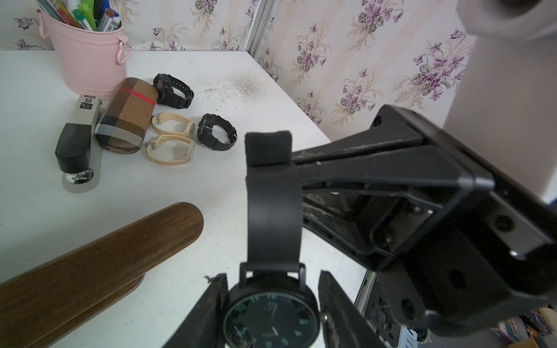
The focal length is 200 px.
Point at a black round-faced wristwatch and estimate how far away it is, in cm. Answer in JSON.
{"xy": [271, 318], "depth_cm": 7.6}
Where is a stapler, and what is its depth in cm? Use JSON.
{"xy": [78, 151], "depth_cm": 24.0}
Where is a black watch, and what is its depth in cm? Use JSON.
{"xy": [163, 82], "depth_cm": 38.2}
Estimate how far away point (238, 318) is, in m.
0.075
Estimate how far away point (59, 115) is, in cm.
31.1
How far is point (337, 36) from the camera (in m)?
0.596
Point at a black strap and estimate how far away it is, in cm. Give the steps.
Position in the image: (273, 184)
Edges: (247, 202), (302, 201)
Span in the image = sqrt((302 - 247)**2 + (202 - 201)**2) = 55 px
True span ~ 2.0 cm
Distance = focal length * true span / span in the image = 200 * 2.0 / 55 = 7.3 cm
